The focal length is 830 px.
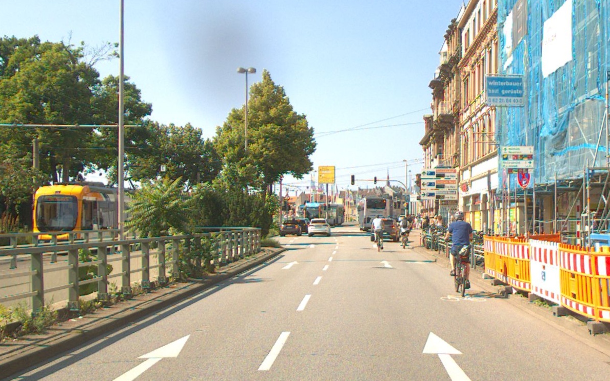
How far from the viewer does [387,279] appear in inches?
877

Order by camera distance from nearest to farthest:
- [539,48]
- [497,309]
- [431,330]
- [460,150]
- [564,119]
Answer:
[431,330], [497,309], [564,119], [539,48], [460,150]

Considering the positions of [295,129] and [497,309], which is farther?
[295,129]

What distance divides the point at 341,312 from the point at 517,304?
390 centimetres

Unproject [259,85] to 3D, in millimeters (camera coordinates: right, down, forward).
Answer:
(-3941, -8780, 73695)

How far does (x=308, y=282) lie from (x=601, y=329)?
432 inches

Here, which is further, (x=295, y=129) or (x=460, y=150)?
(x=295, y=129)

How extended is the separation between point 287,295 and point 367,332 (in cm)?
637

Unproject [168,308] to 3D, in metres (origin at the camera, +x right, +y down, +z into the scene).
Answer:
(-2.60, 2.16, 16.08)

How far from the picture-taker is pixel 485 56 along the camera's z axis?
2043 inches

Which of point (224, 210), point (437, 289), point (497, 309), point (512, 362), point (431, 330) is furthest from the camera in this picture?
point (224, 210)

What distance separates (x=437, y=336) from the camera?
11.3 meters

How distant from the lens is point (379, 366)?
29.2 feet

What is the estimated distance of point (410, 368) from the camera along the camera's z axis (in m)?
8.85

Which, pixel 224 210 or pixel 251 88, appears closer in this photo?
pixel 224 210

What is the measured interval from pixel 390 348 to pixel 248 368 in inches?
86.7

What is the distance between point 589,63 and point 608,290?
420 inches

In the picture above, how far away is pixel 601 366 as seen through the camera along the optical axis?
355 inches

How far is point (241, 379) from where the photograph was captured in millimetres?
8309

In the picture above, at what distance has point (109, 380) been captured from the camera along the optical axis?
8479 millimetres

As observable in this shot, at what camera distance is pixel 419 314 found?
1412 cm

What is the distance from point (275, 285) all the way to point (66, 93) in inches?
1977

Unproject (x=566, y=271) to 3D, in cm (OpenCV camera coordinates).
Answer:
(419, 124, 1299)
